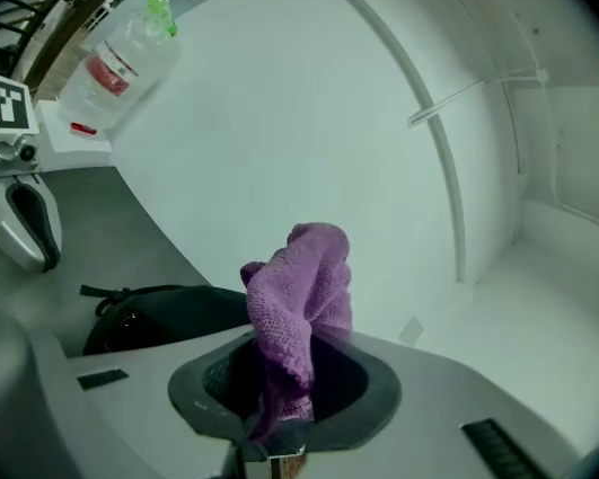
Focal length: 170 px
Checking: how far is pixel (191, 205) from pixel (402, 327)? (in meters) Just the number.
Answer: 1.599
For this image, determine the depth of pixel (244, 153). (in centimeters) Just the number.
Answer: 59.4
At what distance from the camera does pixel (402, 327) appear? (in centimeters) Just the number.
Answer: 114.9
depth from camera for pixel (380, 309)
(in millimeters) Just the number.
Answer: 1017
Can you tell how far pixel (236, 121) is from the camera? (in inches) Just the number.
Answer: 21.4
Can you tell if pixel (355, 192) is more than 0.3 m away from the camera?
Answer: yes
